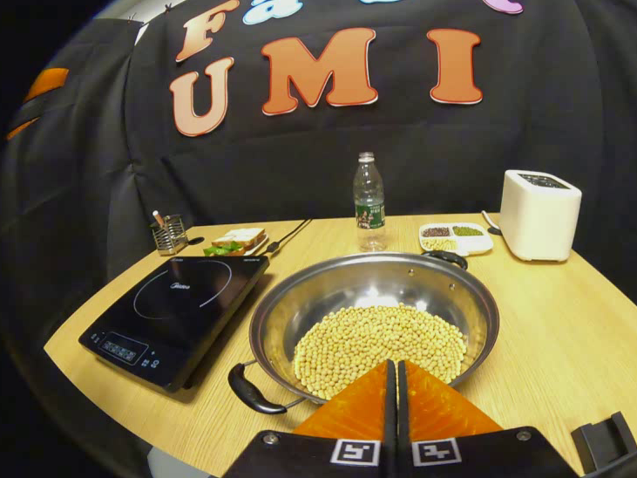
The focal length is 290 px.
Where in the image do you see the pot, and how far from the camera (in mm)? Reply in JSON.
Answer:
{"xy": [375, 319], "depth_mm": 337}

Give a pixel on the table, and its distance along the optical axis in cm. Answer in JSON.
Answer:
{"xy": [584, 331], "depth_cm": 21.2}

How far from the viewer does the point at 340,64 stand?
648mm

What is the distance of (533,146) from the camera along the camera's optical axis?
594mm

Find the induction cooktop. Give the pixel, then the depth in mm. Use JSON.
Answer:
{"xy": [175, 315], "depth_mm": 359}

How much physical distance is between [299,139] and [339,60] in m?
0.292

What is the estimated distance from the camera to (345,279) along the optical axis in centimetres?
38.3

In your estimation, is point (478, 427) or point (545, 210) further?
point (545, 210)

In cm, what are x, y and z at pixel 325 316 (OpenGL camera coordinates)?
(0.6, -11.5, -35.8)

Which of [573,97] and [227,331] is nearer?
[227,331]

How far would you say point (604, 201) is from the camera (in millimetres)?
518

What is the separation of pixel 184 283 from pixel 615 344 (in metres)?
0.660

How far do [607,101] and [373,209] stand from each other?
2.885 feet

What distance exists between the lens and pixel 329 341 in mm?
314

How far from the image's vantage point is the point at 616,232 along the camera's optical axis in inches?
18.78

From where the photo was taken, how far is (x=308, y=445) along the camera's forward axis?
0.214 ft

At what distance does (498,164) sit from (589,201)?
0.380 m

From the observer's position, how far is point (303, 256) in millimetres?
585

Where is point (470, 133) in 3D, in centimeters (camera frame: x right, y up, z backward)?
(40.6, 34.6, -64.4)

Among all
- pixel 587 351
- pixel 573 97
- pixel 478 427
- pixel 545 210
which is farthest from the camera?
pixel 573 97
